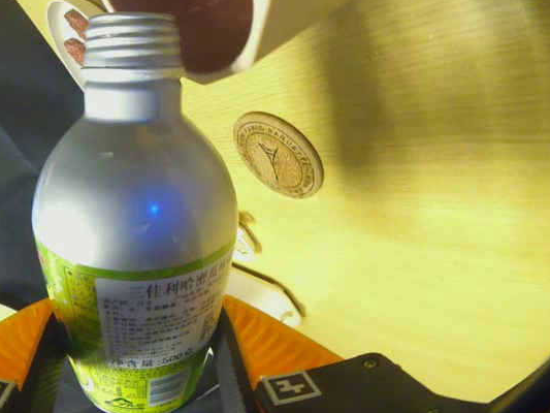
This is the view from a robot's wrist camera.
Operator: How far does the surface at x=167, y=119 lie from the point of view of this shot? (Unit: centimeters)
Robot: 8 cm.
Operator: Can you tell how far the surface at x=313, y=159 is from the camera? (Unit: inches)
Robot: Maybe 11 in.
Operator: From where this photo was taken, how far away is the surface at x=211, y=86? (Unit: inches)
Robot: Its depth is about 12 in.
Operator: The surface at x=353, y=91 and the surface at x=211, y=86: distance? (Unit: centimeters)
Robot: The distance is about 15 cm.
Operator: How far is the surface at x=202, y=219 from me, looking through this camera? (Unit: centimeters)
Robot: Around 9 cm.
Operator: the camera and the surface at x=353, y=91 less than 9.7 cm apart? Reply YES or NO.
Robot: NO
